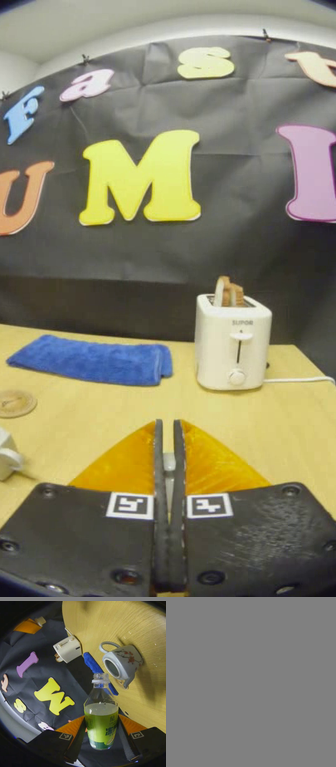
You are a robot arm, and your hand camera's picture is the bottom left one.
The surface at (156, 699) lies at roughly 5.0 inches from the camera.
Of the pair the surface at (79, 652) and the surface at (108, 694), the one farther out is the surface at (79, 652).
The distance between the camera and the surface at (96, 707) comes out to 3.5 inches.
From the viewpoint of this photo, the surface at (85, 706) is 4.0 inches away.
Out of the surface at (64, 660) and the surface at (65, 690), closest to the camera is the surface at (64, 660).
